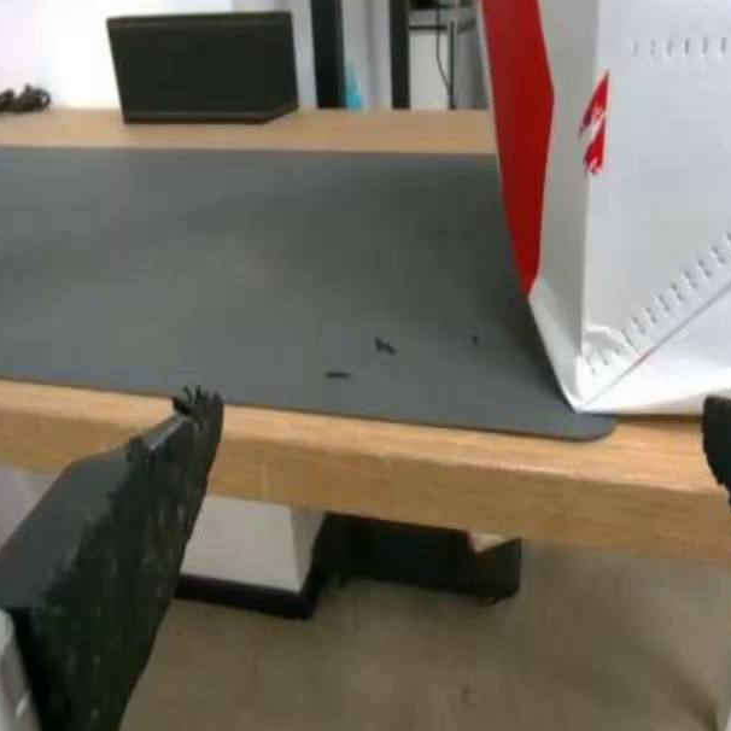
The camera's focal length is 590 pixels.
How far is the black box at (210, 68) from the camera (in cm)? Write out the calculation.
Real size ~ 22.6 cm
Edge pixels: (116, 72), (295, 65)
Size in the image = sqrt((295 - 116)**2 + (72 - 65)**2) = 179 px
Distance = focal length * real size / size in the image = 590 * 22.6 / 179 = 74.5 cm
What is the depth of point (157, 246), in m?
0.39
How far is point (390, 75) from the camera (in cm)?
143.5
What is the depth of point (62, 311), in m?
0.32
